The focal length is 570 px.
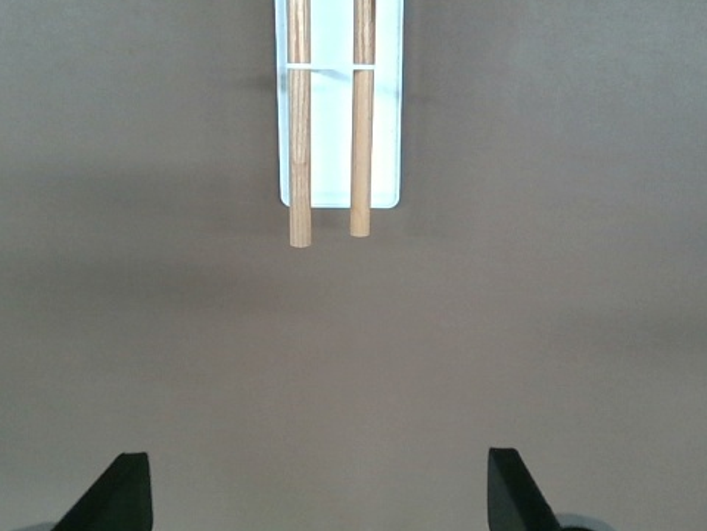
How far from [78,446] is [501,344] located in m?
0.444

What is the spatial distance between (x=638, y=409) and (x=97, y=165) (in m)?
0.565

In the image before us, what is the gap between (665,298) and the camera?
0.531 meters

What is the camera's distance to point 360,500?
0.608 meters

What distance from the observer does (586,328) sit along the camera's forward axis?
54.2 centimetres

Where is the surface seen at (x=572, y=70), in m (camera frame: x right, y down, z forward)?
(0.185, -0.165, 0.473)

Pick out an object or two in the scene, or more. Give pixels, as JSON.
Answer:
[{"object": "rack", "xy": [340, 62]}]

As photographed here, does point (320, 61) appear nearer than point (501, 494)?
No

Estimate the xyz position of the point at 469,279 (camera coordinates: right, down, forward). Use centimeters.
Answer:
(10.8, 1.3, 53.1)

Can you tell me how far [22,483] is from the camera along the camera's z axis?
61.2cm

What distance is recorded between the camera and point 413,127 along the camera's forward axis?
49.2cm

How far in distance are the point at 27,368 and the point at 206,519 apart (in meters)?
0.244

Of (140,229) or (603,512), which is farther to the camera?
(603,512)

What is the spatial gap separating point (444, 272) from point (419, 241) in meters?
0.038

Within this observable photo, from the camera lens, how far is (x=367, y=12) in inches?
14.35

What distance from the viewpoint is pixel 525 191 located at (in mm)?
505

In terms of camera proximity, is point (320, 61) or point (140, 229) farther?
point (140, 229)

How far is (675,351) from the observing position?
54.7cm
